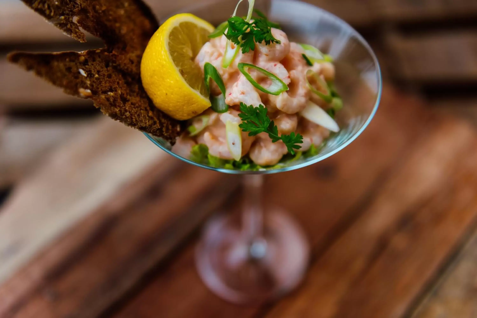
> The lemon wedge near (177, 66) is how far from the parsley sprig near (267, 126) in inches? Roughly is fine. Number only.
2
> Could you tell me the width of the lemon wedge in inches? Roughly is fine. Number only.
1
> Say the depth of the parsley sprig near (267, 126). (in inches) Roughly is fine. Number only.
10
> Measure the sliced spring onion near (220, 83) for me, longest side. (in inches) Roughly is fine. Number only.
1
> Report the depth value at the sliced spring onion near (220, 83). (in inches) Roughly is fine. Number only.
11
